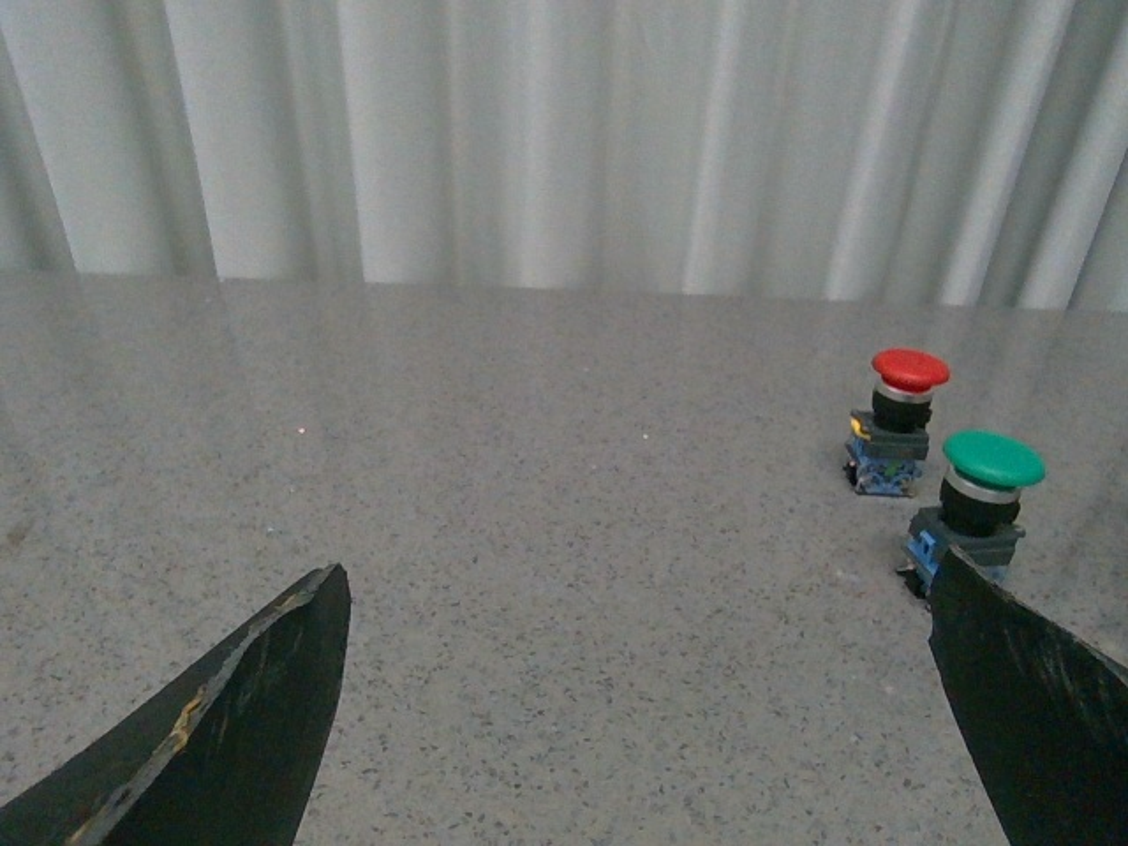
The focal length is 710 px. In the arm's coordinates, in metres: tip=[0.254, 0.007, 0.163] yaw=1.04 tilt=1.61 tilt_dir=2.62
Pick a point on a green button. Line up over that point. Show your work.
Green button: pixel (993, 459)
Spot straight below the gripper: below the image
Error right in the image ≈ 0.166 m
Error up in the image ≈ 0.165 m
Image right, in the arm's axes = (cos(yaw), sin(yaw)) = (cos(1.04), sin(1.04)) = (0.506, 0.862)
Image up, in the arm's axes = (-sin(yaw), cos(yaw)) = (-0.862, 0.506)
Move = error right * image right + error up * image up = 0.166 * (0.506, 0.862) + 0.165 * (-0.862, 0.506) = (-0.058, 0.227) m
Target = tip + move = (0.254, 0.007) + (-0.058, 0.227) = (0.196, 0.234) m
Distance to move = sqrt((-0.058)^2 + 0.227^2) = 0.234 m
Already lined up (within 0.02 m)? 0.234 >= 0.02, so no
